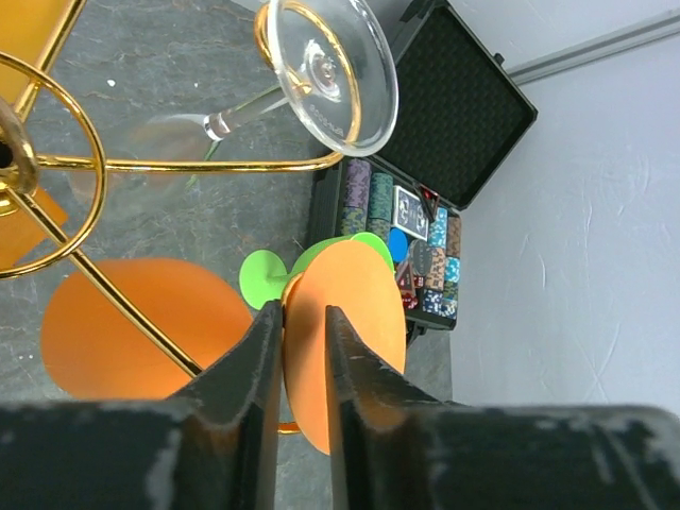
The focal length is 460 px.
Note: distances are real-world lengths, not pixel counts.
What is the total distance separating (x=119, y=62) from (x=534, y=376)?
0.787m

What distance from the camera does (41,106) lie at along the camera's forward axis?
0.391 metres

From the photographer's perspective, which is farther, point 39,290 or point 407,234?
point 407,234

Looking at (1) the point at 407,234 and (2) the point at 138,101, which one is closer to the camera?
(2) the point at 138,101

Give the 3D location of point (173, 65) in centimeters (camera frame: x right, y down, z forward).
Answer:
(-18.2, -20.7, 49.1)

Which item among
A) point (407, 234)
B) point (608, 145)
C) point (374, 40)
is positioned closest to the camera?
point (374, 40)

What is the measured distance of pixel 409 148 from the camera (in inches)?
27.15

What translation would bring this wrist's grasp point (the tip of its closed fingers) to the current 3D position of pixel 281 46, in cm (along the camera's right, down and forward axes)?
(-1.0, -8.8, 0.2)

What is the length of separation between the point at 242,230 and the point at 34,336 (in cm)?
24.4

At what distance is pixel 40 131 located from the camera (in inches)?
15.29

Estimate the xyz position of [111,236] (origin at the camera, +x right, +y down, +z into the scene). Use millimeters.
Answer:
(-220, -18, 428)

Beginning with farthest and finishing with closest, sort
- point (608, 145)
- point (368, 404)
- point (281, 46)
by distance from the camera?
point (608, 145), point (281, 46), point (368, 404)

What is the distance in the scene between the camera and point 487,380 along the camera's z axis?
876mm

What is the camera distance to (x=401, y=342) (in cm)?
18.3

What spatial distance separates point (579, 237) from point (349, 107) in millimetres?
726

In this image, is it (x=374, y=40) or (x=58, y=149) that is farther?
(x=58, y=149)

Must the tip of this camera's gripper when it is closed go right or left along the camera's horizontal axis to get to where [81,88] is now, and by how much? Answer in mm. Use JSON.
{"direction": "left", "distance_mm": 234}

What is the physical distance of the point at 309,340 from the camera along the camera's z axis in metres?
0.144

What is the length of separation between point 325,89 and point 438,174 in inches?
24.10

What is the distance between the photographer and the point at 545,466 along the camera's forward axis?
0.104 feet

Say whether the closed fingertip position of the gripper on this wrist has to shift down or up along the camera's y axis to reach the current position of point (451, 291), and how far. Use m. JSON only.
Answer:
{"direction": "down", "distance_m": 0.042}

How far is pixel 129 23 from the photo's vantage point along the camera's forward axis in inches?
17.95

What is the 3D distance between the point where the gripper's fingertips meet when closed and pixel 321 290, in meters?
0.009

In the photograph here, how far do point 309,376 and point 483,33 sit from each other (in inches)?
29.02

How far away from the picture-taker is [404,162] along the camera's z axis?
2.285 feet

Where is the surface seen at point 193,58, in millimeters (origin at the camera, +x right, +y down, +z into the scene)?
(-166, -222, 510)

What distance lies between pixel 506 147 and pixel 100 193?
78.7 cm
